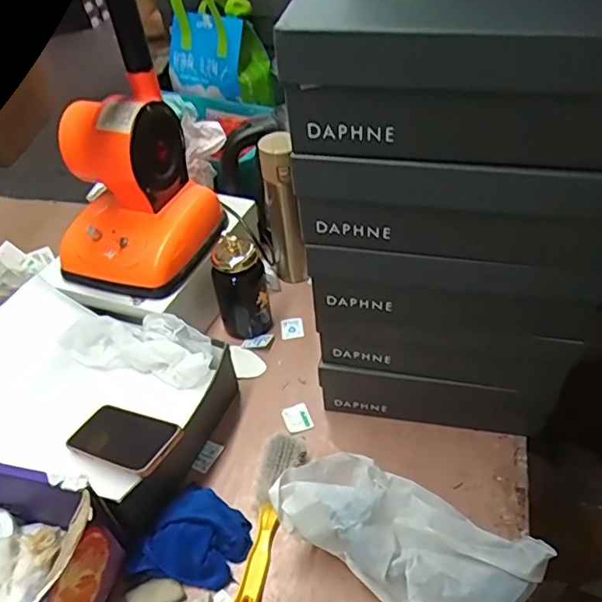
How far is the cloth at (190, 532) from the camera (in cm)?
65.6
